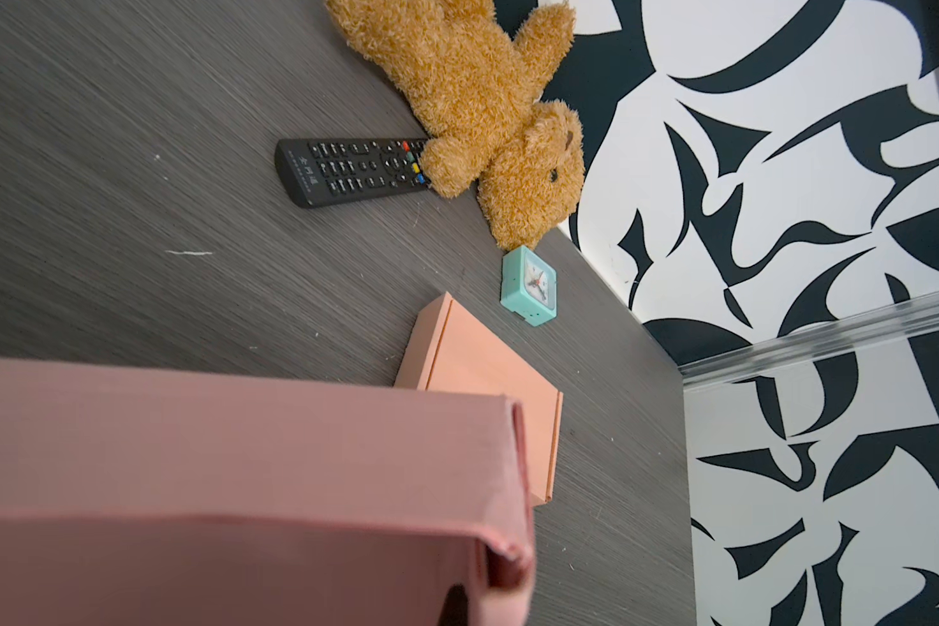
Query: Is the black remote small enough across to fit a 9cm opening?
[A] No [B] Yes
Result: B
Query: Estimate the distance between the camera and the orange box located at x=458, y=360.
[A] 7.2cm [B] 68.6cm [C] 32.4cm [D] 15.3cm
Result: C
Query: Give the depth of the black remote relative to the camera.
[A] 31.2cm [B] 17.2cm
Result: A
